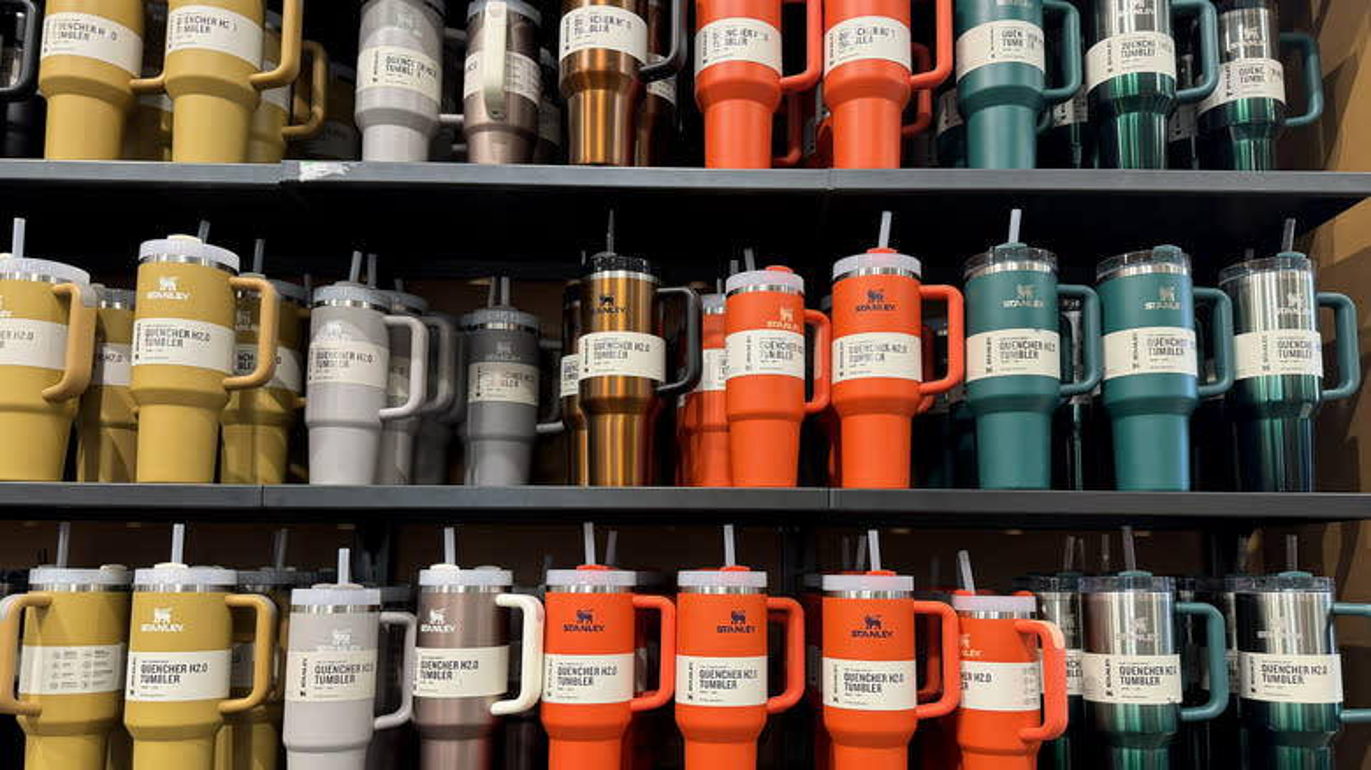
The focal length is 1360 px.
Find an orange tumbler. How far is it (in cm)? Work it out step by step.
Pixel: (884, 363)
Edge pixels: (876, 486), (892, 252)
Size in the image = √((892 − 876)² + (486 − 252)²) = 235 px
Actual size ≈ 26.5 cm
Depth = focal length × actual size ÷ size in the image = 1360 × 26.5 ÷ 235 = 153.4 cm
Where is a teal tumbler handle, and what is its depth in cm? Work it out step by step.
Pixel: (1211, 661)
Edge pixels: (1208, 605), (1211, 718)
Size in the image = √((1211 − 1208)² + (718 − 605)²) = 113 px
Actual size ≈ 12.5 cm
Depth = focal length × actual size ÷ size in the image = 1360 × 12.5 ÷ 113 = 150.4 cm
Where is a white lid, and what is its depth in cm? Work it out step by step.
Pixel: (188, 250)
Edge pixels: (139, 246), (236, 257)
Size in the image = √((236 − 139)² + (257 − 246)²) = 98 px
Actual size ≈ 10.9 cm
Depth = focal length × actual size ÷ size in the image = 1360 × 10.9 ÷ 98 = 151.3 cm
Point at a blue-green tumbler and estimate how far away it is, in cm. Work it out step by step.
Pixel: (1157, 364)
Edge pixels: (1155, 491), (1157, 246)
Size in the image = √((1157 − 1155)² + (491 − 246)²) = 245 px
Actual size ≈ 27.8 cm
Depth = focal length × actual size ÷ size in the image = 1360 × 27.8 ÷ 245 = 154.3 cm
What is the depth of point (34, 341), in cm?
150.8
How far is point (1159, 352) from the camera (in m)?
1.536
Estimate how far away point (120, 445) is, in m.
1.580
